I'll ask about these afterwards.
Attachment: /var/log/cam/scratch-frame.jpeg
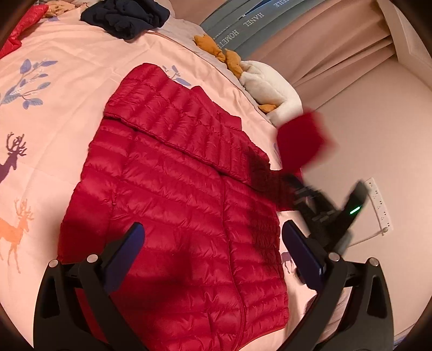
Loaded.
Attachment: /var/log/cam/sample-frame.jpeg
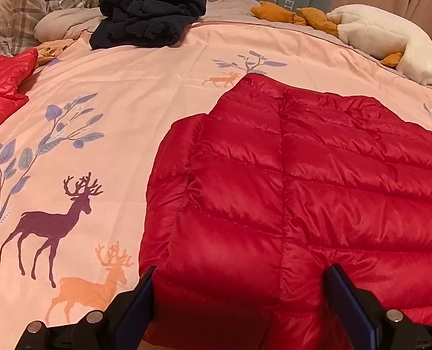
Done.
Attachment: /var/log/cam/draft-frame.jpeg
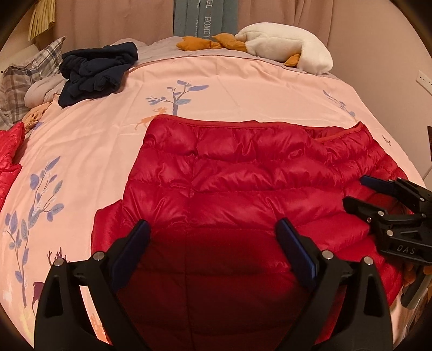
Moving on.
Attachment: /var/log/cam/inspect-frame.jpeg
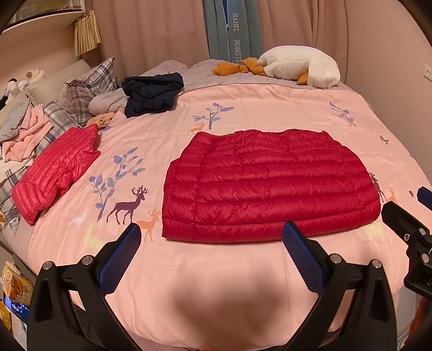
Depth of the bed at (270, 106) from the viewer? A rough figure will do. About 648 mm.
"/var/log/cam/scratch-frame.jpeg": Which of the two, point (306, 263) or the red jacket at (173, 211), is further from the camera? The red jacket at (173, 211).
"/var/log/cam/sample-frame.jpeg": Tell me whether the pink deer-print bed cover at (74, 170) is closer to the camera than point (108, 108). Yes.
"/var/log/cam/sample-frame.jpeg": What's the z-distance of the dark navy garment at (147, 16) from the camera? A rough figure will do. About 482 mm.
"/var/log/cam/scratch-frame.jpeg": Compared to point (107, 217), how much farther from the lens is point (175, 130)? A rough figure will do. About 123 mm.
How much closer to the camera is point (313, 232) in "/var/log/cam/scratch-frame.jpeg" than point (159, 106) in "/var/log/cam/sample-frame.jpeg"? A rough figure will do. 110 mm.
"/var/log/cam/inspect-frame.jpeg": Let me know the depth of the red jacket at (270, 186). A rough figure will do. About 255 mm.
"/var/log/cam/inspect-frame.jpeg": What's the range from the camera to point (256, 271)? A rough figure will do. About 227 mm.
